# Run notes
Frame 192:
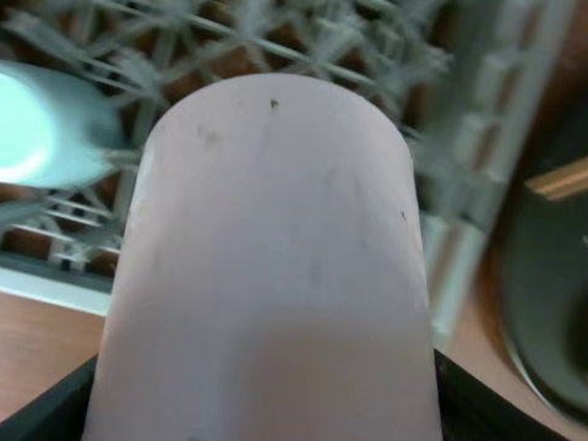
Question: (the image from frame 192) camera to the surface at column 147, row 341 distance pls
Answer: 0.061 m

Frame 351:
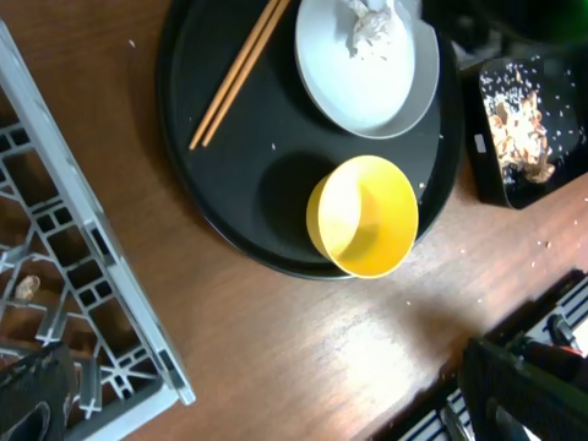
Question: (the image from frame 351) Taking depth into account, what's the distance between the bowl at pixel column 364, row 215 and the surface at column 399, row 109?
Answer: 0.131 m

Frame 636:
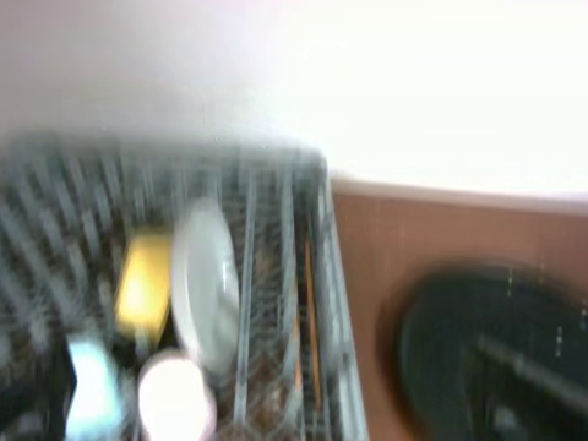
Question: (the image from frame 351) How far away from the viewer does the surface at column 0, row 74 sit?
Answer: 0.218 m

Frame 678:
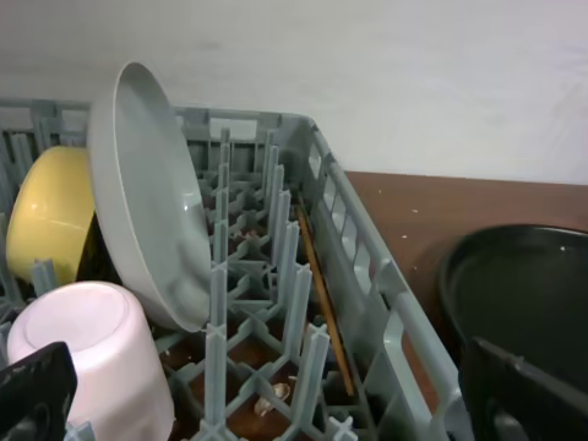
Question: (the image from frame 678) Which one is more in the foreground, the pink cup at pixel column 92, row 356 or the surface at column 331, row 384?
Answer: The pink cup at pixel column 92, row 356

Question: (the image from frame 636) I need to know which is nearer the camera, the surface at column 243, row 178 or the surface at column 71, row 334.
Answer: The surface at column 71, row 334

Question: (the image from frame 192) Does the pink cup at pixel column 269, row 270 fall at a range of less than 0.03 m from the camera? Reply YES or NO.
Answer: NO

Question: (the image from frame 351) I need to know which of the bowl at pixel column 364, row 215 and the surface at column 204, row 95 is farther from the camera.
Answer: The bowl at pixel column 364, row 215

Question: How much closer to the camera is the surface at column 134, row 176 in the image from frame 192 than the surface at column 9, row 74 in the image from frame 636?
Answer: 0.325 m

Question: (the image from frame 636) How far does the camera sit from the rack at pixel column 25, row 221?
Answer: 0.549 m

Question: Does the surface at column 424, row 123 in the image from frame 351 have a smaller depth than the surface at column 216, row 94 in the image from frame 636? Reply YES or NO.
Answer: YES

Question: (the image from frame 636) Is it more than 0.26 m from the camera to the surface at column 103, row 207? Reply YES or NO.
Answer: YES

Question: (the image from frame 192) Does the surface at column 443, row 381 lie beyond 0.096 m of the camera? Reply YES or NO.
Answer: NO

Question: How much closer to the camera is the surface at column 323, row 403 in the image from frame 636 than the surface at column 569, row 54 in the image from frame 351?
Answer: 0.155 m

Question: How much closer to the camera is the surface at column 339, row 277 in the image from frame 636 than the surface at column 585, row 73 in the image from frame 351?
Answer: 0.129 m

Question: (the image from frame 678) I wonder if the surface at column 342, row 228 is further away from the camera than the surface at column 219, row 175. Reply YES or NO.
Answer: NO

